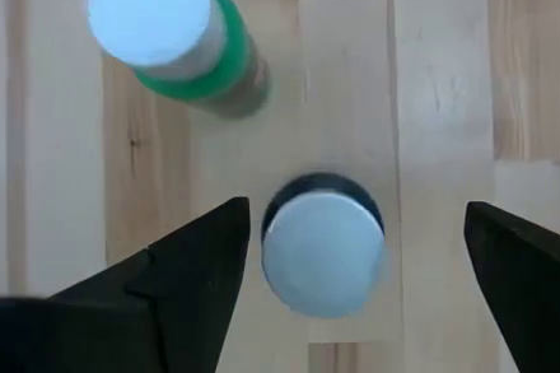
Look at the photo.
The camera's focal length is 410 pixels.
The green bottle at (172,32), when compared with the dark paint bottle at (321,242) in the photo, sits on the left.
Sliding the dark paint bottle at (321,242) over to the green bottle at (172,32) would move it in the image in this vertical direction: up.
